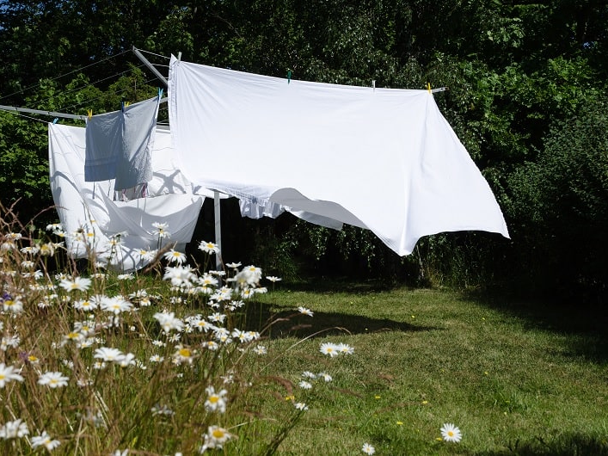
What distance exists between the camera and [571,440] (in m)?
2.93

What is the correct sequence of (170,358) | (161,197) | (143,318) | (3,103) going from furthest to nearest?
(3,103) → (161,197) → (143,318) → (170,358)

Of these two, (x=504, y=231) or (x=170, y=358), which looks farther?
(x=504, y=231)

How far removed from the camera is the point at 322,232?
7.95 meters

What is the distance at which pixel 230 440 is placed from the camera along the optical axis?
6.62ft

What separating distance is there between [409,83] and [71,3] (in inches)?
339

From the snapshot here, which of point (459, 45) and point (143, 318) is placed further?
point (459, 45)

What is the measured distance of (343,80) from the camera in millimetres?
7787

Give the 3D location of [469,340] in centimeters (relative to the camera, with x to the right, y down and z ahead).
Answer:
(123, 84, 520)

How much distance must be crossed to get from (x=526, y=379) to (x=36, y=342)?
3060 millimetres

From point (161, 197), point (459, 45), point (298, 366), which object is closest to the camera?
point (298, 366)

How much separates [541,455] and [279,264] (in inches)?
271

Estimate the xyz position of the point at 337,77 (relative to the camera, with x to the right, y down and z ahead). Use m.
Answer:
(0.38, -1.69, 7.79)

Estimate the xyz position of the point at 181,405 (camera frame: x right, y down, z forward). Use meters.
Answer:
(-0.32, 0.47, 1.83)

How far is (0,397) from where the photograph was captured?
175 centimetres

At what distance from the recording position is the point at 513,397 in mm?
3569

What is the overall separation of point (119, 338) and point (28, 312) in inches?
11.5

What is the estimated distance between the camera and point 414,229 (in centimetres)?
485

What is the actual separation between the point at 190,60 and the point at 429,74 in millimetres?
6135

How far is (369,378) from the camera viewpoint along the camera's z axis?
398 cm

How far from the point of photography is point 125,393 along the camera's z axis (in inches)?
80.0

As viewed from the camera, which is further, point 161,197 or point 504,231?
point 161,197

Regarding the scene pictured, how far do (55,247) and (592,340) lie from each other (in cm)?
418
